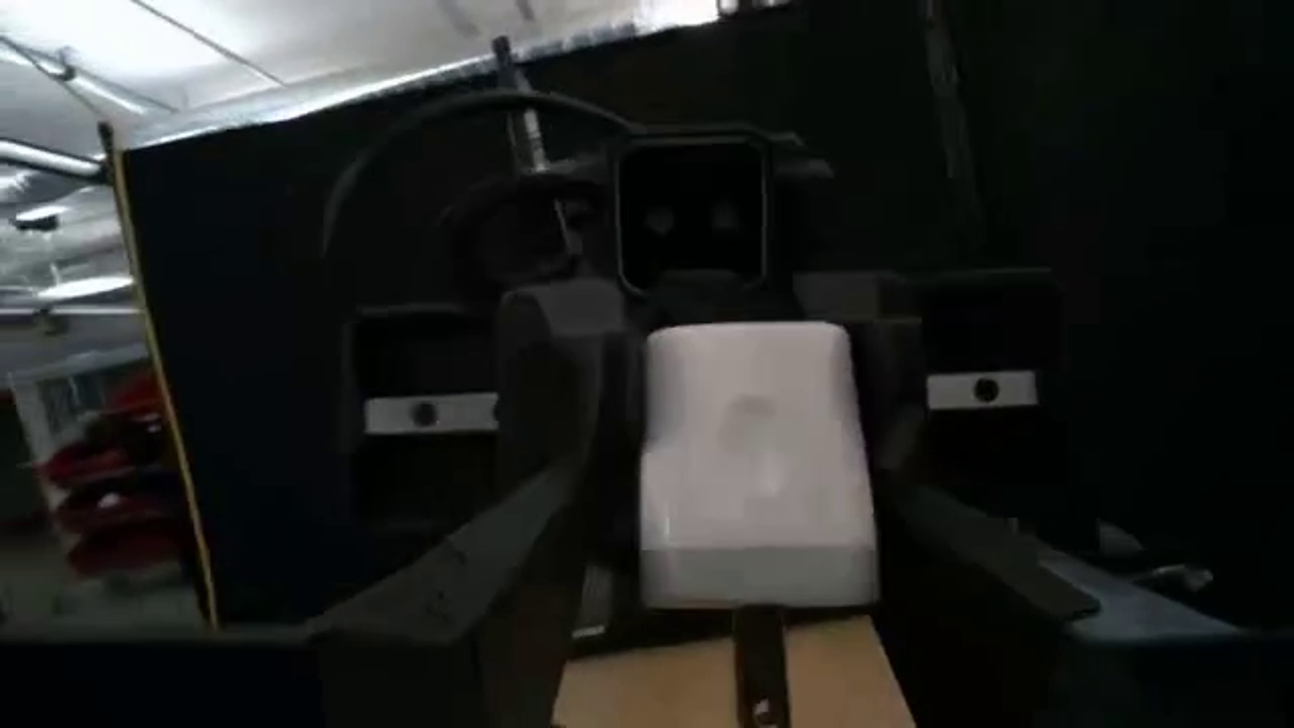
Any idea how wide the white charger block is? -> 32 millimetres
